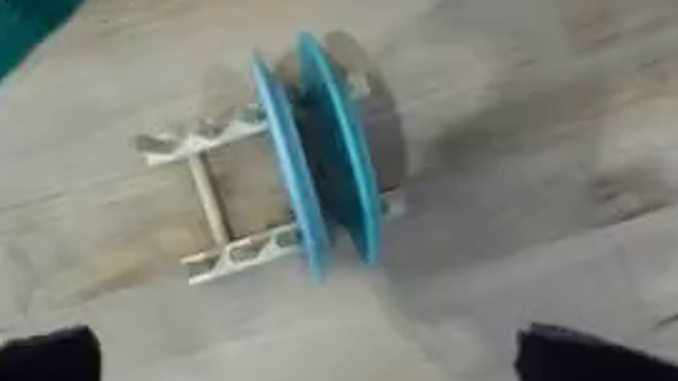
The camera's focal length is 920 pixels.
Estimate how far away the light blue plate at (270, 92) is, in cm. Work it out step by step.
Real size ≈ 9.6 cm
Edge pixels: (265, 67), (324, 271)
Apparent size = √((324 - 265)² + (271 - 67)²) = 212 px
Distance from the camera = focal length × real size / apparent size = 920 × 9.6 / 212 = 41.7 cm
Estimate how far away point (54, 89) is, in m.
0.52
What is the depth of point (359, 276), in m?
0.51
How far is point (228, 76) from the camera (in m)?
0.51
